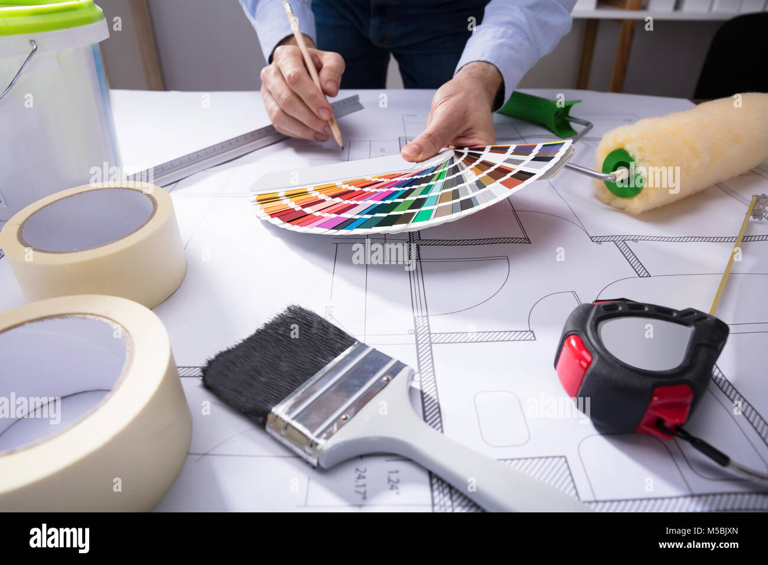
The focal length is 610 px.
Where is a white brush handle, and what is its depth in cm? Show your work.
Position in the image: (439, 455)
Edge pixels: (352, 418), (586, 510)
Apparent size = √((586 − 352)² + (510 − 418)²) = 251 px
True size ≈ 11.7 cm
Distance from the camera = focal length × true size ÷ apparent size = 610 × 11.7 ÷ 251 = 28.4 cm
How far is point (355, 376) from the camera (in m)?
0.310
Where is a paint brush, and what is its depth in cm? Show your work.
Position in the image: (356, 408)
Edge pixels: (221, 352), (586, 509)
Apparent size = √((586 − 221)² + (509 − 352)²) = 397 px
True size ≈ 19.5 cm
Distance from the camera = focal length × true size ÷ apparent size = 610 × 19.5 ÷ 397 = 30.0 cm
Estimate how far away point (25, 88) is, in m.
0.397
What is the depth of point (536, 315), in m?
0.365
